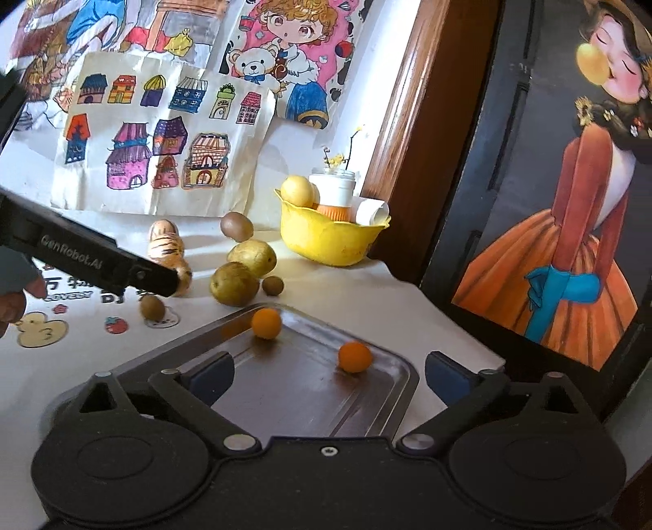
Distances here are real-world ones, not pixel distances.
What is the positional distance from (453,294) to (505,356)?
26.0cm

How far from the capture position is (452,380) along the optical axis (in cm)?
9.9

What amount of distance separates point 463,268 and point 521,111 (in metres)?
0.45

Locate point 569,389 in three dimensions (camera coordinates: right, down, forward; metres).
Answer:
(0.071, 0.032, 0.065)

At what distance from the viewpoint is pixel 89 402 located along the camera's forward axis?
60 mm

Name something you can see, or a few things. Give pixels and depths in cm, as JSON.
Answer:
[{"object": "tray", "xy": [391, 391], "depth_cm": 27.3}]

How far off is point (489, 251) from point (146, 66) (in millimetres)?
832

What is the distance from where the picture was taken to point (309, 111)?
0.54 metres

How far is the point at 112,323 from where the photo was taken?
0.26m

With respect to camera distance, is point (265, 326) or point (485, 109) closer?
point (265, 326)

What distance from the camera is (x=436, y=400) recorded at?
0.30 m

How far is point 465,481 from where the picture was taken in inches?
1.65

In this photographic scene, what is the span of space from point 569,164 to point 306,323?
753mm

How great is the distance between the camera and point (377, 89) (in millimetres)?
557

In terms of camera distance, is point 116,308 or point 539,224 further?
point 539,224

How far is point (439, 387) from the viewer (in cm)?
11.0

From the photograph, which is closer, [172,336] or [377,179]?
[172,336]

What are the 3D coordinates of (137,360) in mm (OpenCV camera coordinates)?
(-163, 68, 217)
